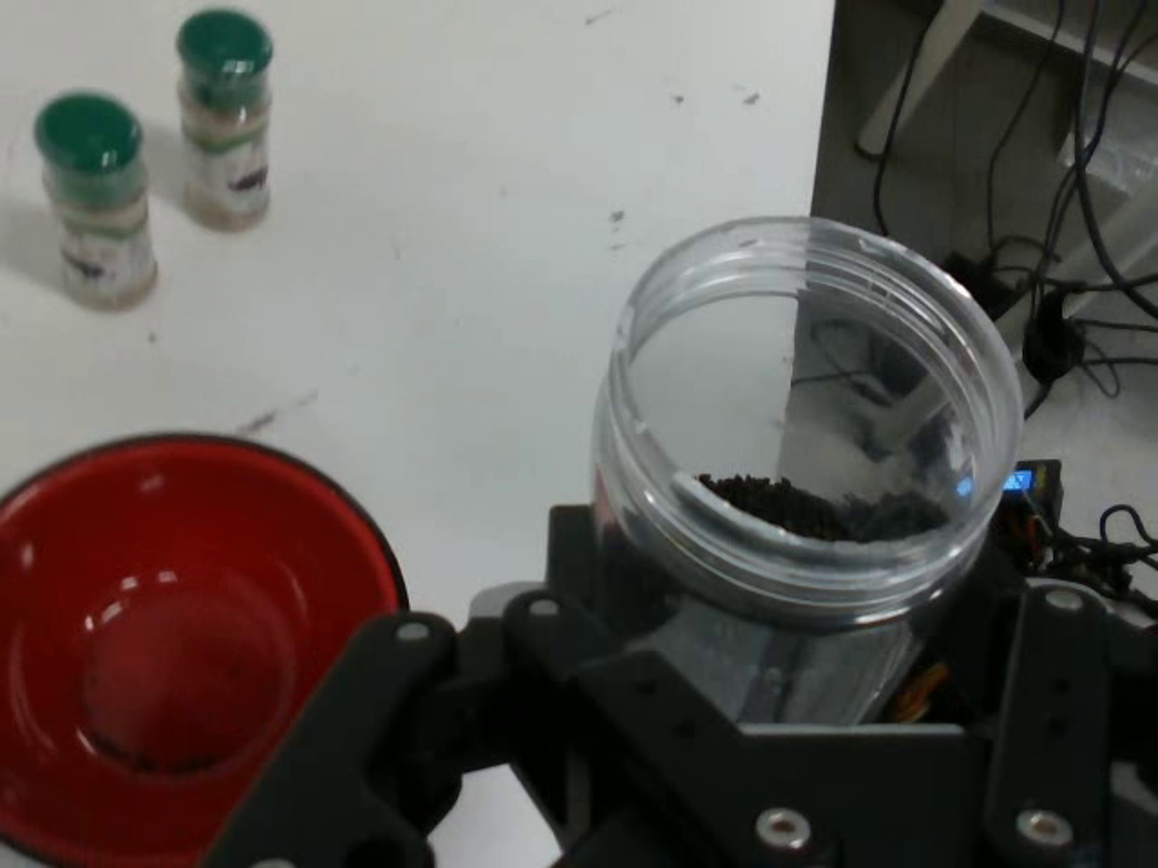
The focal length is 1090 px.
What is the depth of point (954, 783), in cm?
11.0
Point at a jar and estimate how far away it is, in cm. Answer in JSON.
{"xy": [223, 46], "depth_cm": 43.3}
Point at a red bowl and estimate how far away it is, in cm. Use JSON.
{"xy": [187, 577], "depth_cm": 43.1}
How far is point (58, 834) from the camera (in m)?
0.354
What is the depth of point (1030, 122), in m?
1.506
